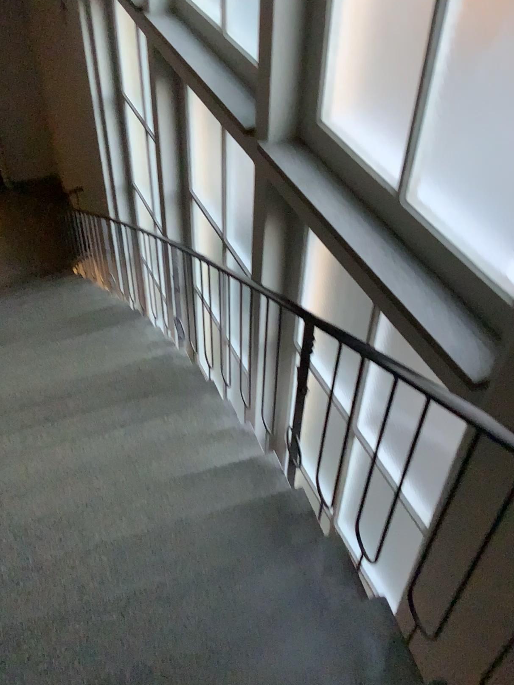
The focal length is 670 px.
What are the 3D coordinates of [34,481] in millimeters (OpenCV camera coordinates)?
(-1052, 655, 3197)

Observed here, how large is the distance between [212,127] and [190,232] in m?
0.74

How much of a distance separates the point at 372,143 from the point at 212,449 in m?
1.61

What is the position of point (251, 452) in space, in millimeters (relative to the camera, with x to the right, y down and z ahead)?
(-28, 520, 3209)

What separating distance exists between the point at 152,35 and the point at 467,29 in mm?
2659

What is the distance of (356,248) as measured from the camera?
246cm

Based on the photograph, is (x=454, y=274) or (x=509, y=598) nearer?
(x=509, y=598)

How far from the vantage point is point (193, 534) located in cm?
260

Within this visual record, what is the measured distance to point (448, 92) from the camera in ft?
6.73

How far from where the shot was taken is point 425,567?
2.34 meters

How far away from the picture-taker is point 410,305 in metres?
2.23

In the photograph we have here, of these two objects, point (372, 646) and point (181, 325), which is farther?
point (181, 325)

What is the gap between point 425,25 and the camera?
6.70 ft

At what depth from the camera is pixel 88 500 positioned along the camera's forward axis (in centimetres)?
294

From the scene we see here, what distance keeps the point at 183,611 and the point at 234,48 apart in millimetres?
2738

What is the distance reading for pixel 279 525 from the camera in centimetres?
261

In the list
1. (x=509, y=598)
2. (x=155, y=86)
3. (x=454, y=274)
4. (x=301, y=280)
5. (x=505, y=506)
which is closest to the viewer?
(x=505, y=506)

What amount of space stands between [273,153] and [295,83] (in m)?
0.31

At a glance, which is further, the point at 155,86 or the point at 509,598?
the point at 155,86

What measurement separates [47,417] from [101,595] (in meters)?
1.87

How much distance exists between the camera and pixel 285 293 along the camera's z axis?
11.1 ft

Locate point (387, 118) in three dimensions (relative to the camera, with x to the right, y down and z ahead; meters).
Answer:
(0.46, -0.79, 2.36)

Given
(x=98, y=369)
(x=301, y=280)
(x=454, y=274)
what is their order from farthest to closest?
(x=98, y=369) → (x=301, y=280) → (x=454, y=274)
